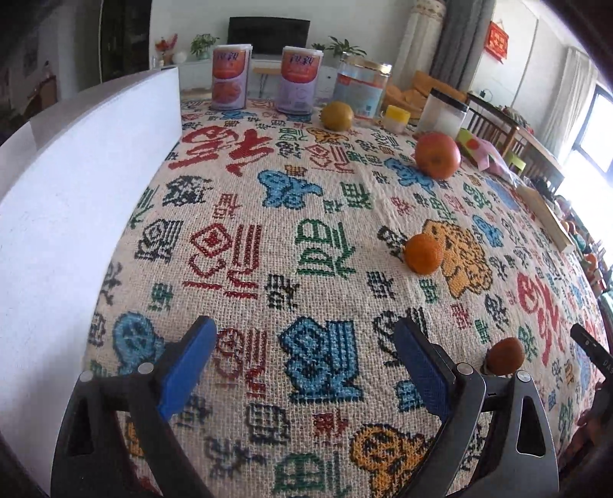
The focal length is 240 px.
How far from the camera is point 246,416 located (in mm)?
96

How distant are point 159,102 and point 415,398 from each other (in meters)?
0.330

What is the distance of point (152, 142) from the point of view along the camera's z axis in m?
0.183

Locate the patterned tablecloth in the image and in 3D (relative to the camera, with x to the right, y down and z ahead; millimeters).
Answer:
(326, 214), at (19, -34, 200)

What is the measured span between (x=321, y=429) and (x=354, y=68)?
0.442m

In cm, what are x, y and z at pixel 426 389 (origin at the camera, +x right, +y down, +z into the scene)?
(4.8, 5.3, 7.2)

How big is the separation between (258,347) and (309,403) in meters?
0.042

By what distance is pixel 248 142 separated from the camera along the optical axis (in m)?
0.265

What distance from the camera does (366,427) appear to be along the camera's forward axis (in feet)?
0.327

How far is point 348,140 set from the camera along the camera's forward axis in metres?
0.313

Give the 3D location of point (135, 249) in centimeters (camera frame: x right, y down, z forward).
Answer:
(-12.6, -0.3, 14.5)

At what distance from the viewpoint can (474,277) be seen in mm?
183

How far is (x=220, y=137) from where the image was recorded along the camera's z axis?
0.870ft

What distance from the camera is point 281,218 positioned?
0.187 meters

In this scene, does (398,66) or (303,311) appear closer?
(303,311)

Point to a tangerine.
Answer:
[423, 253]

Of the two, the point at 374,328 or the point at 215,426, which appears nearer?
the point at 215,426

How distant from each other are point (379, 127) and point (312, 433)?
0.473 meters
